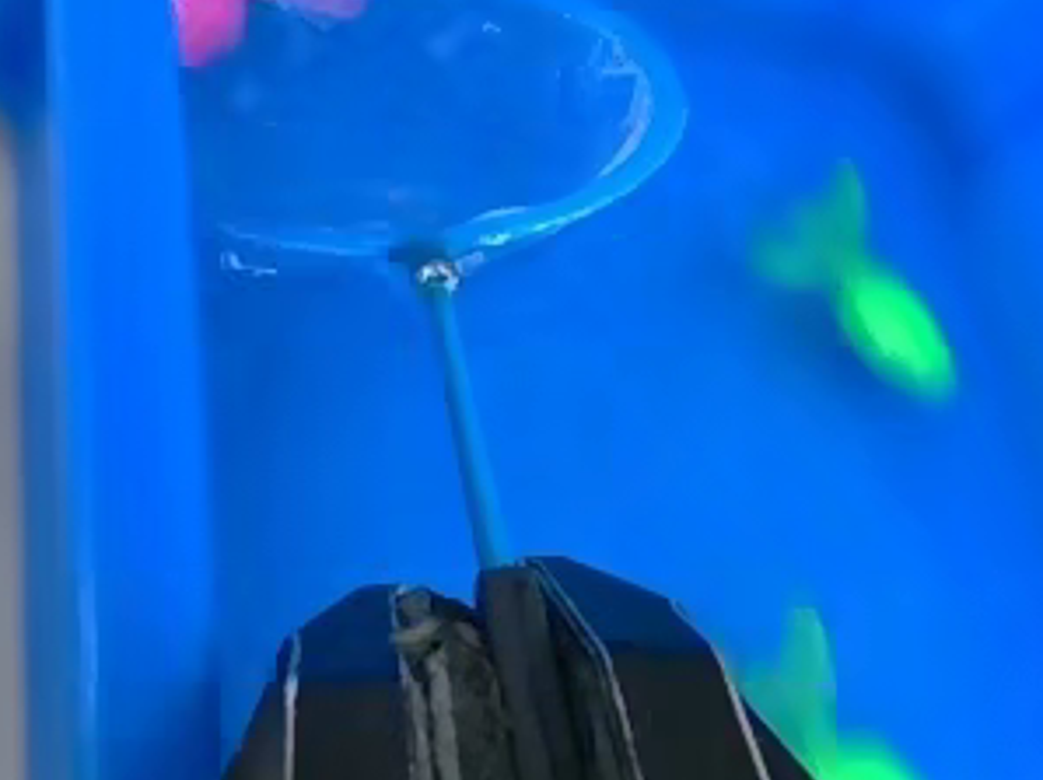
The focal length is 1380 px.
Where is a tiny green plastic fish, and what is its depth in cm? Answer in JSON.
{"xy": [827, 260], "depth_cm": 24.3}
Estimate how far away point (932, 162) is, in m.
0.267
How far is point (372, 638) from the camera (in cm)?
7.8
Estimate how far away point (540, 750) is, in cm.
7.0
